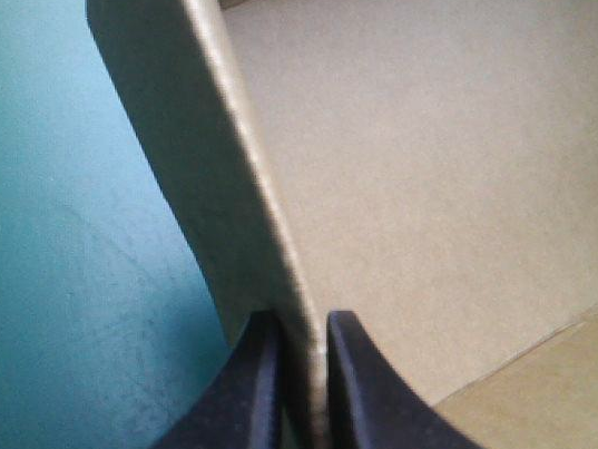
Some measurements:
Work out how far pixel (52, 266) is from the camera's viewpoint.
~12.0 inches
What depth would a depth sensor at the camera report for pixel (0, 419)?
~10.8 inches
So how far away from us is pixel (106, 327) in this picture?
~11.9 inches
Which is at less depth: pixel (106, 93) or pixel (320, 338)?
pixel (320, 338)
